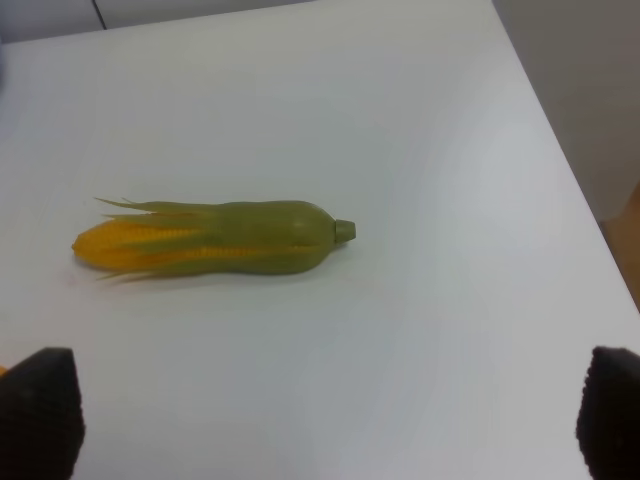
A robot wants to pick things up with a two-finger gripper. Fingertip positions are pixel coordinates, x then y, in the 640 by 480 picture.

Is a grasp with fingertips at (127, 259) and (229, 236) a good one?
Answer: No

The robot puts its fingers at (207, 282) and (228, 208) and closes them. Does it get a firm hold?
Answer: Yes

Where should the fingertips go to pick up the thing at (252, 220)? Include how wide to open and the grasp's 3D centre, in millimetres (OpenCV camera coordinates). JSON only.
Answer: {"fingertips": [[207, 293], [236, 199]], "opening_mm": 85, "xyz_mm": [-73, 2, 448]}

